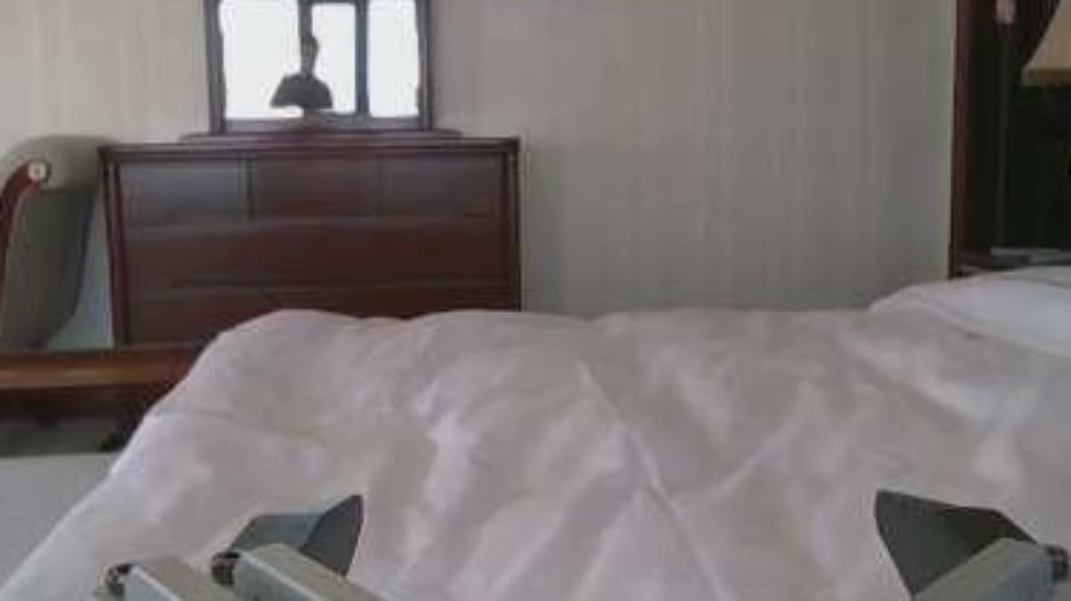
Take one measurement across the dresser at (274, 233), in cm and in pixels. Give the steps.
Actual size ≈ 113.8 cm
Edges: (111, 244), (517, 219)
Size in the image = √((517 − 111)² + (244 − 219)²) = 407 px
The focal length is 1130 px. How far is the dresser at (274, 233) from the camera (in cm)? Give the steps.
Depth = focal length × actual size ÷ size in the image = 1130 × 113.8 ÷ 407 = 316.0 cm
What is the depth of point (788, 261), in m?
3.94
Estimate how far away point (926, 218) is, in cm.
398.8
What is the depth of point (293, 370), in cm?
141.3
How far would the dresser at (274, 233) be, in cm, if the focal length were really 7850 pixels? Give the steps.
Depth = focal length × actual size ÷ size in the image = 7850 × 113.8 ÷ 407 = 2194.9 cm
